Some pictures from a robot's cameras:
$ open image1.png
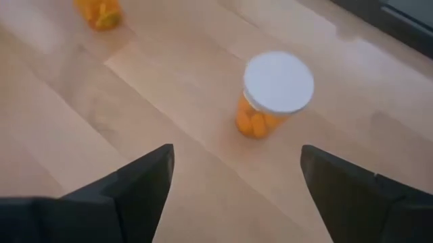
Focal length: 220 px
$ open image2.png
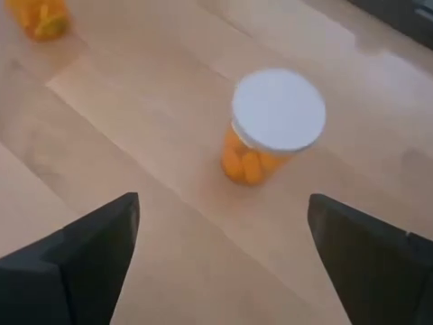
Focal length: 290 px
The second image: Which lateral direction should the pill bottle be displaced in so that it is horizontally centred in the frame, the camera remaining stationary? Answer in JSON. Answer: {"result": "right"}
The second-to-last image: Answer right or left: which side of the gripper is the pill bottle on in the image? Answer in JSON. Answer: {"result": "left"}
